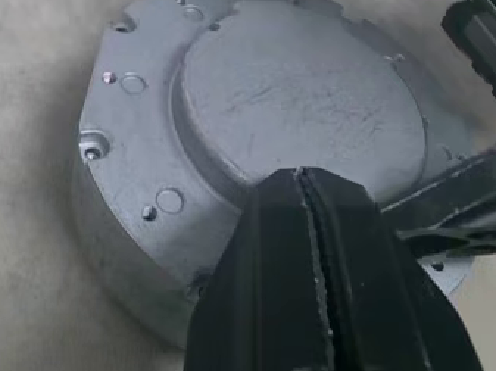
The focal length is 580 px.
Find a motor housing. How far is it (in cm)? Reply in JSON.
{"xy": [118, 253], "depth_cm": 10.1}
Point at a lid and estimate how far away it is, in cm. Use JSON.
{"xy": [293, 99], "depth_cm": 11.5}
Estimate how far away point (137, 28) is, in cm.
12.2
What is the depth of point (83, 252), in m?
0.121
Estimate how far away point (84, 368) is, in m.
0.108
